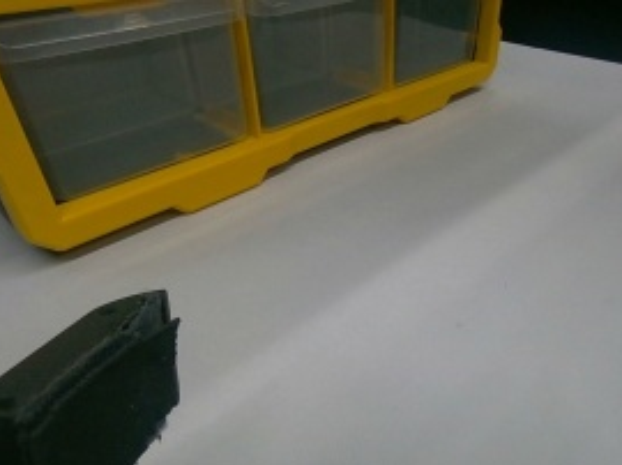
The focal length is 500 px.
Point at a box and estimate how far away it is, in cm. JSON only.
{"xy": [120, 74], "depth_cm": 23.3}
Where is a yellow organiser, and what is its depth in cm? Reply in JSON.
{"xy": [120, 109], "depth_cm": 24.0}
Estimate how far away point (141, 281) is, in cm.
23.6
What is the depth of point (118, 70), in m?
0.231
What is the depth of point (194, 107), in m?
0.268
